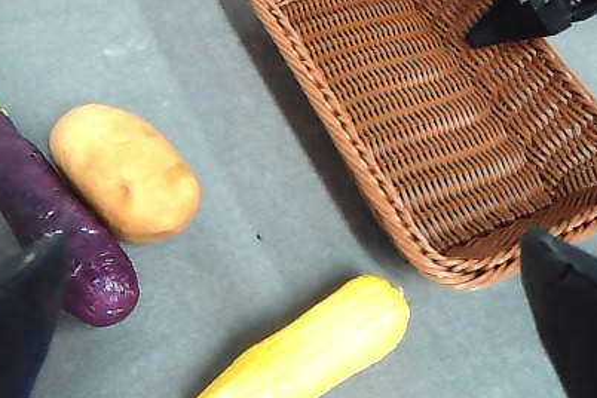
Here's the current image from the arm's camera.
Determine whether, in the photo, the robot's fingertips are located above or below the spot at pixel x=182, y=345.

Above.

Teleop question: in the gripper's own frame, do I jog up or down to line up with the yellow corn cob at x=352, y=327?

Down.

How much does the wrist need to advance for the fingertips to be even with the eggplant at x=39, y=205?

20.5 cm.

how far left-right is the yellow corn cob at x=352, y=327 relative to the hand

2.9 cm right.

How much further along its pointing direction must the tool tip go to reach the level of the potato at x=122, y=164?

21.7 cm.

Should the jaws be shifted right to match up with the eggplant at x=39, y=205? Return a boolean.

False

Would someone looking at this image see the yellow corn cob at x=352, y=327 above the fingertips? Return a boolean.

False.

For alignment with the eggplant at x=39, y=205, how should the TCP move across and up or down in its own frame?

13.7 cm left and 9.8 cm down.

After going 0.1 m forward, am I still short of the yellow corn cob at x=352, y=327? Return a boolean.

True

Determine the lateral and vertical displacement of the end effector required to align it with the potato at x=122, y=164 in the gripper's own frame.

9.4 cm left and 7.9 cm down.

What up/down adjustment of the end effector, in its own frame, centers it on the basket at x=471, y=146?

12.0 cm down.

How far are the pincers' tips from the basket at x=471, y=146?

38.1 cm.

